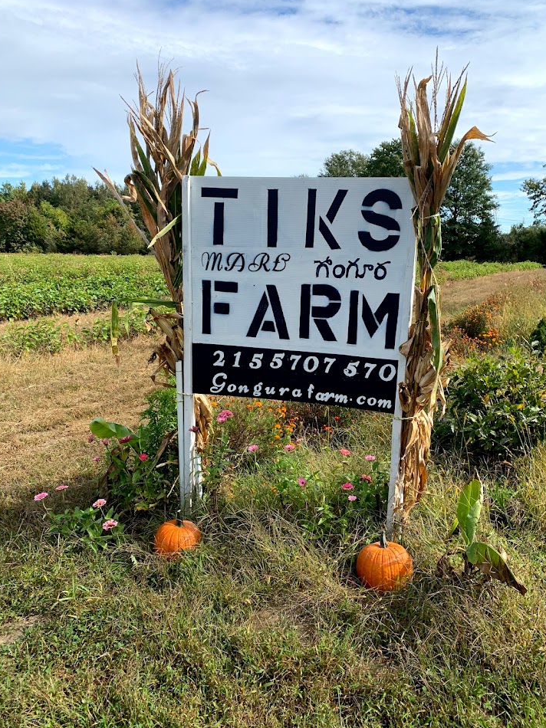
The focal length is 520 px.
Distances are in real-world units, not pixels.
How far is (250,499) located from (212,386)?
74cm

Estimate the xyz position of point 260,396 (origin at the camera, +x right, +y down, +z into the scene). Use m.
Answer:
(-0.08, 0.20, 3.25)

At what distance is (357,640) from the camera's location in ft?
7.94

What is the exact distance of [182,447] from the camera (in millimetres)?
3367

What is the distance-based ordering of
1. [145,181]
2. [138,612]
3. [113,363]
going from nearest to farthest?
1. [138,612]
2. [145,181]
3. [113,363]

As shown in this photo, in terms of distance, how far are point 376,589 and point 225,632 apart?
790mm

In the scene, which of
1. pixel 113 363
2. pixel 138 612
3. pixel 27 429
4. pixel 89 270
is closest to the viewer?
pixel 138 612

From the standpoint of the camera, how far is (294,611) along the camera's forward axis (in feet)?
8.50

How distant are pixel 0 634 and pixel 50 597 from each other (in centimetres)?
26

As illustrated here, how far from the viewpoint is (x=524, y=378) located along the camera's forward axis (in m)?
4.17

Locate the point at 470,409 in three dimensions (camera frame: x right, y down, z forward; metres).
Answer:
(1.57, 0.36, 4.18)

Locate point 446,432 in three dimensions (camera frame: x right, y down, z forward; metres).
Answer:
(1.40, 0.55, 4.22)

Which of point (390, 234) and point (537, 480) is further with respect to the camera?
point (537, 480)

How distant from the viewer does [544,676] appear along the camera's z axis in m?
2.17

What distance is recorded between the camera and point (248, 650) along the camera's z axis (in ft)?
7.66

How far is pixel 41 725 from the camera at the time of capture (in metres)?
2.03

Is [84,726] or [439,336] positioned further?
[439,336]

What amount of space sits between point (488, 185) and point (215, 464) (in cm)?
5883

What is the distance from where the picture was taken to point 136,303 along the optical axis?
3.26m

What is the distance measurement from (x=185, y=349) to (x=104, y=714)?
192 centimetres

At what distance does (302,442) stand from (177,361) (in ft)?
4.03

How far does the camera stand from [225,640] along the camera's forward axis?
242 cm

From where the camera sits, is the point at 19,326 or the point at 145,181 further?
the point at 19,326
